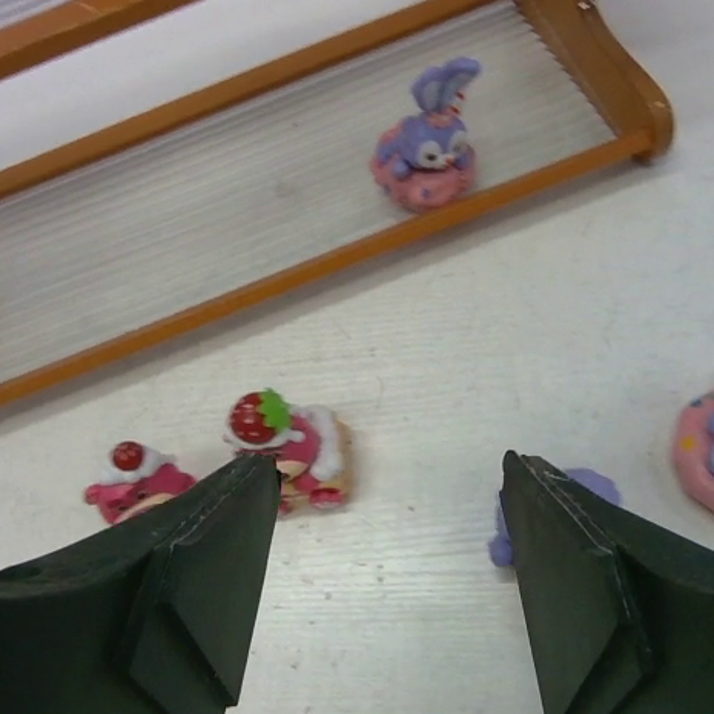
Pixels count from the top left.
Packing a shelf left to right in the order shown in the photo, does the pink-and-purple toy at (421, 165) go in before or after the pink figurine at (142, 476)?
after

If the box drawn around the pink-and-purple toy is expanded until it covers the pink figurine too, which vertical edge of the box stays where it was, the right or left one?
right

If y counts upward from the bottom of the image, does min(y of the pink-and-purple toy, y of the pink figurine) equal the y of the pink-and-purple toy?
no

If paint floods the photo upward from the bottom, does the pink-and-purple toy stay clear of it longer than the pink figurine?
yes

